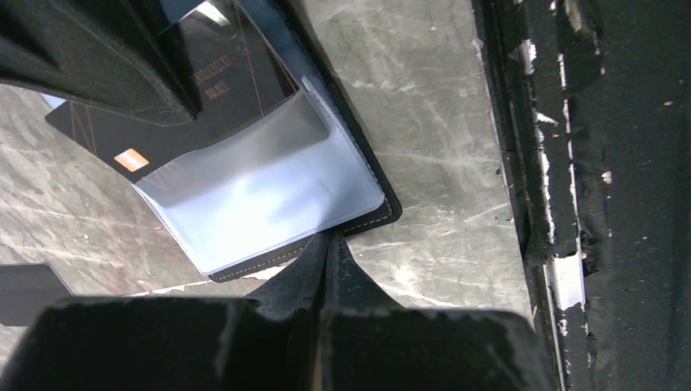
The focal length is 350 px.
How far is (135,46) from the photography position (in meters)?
0.08

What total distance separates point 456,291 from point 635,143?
0.09 metres

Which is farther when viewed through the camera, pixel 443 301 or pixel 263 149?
pixel 443 301

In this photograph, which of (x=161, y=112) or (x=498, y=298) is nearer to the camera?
(x=161, y=112)

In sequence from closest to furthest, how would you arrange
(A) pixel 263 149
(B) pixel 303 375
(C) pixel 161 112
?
1. (B) pixel 303 375
2. (C) pixel 161 112
3. (A) pixel 263 149

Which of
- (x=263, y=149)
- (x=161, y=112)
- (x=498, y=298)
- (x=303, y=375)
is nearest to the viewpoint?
(x=303, y=375)

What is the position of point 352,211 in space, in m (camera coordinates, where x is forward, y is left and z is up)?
(0.134, -0.003, -0.005)

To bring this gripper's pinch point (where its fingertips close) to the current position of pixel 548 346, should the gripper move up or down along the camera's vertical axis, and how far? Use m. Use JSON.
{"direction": "down", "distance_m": 0.053}

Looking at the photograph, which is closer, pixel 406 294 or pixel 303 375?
pixel 303 375

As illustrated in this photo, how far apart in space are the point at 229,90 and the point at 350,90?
40 mm

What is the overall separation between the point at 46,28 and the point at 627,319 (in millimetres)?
214

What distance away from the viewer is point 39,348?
3.1 cm

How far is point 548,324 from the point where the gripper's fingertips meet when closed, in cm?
10.6

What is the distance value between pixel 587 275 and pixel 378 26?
0.12m

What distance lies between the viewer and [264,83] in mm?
112

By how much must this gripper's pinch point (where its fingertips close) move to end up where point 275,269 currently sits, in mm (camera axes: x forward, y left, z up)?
(20, 27, -17)

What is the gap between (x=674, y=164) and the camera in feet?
0.37

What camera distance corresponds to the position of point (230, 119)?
120 mm

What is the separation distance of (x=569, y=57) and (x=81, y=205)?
21.5cm

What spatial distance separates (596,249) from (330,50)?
0.403 ft

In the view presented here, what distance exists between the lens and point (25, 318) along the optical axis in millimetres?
239

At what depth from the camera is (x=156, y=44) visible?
0.09 m

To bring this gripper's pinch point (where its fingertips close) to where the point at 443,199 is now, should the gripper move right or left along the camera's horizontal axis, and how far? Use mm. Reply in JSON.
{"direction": "right", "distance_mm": 44}

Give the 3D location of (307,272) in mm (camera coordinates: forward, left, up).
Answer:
(96, 10, -20)

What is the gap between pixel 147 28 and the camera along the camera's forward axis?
9.6 centimetres

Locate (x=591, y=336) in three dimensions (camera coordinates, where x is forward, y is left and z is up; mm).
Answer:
(154, -110, -62)

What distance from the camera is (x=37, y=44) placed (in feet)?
0.26
